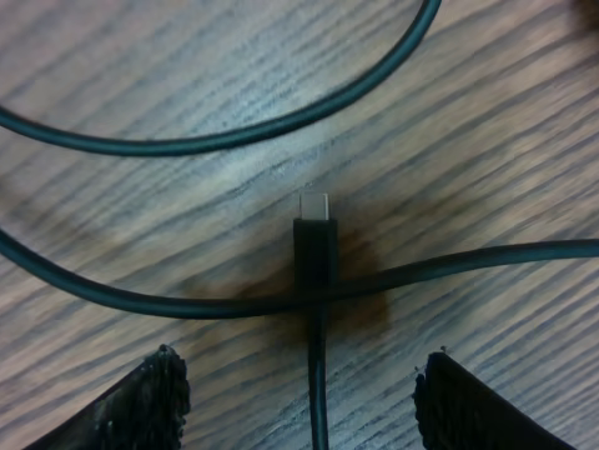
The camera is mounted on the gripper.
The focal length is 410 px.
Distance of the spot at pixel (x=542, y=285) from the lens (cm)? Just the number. 11.9
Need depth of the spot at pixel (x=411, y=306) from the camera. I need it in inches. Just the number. 4.7
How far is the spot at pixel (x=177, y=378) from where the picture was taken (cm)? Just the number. 8.6
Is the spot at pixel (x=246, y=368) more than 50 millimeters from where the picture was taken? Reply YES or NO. YES
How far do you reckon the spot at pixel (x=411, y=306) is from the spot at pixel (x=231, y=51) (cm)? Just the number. 9.1
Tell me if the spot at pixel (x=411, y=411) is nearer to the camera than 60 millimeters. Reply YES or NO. NO
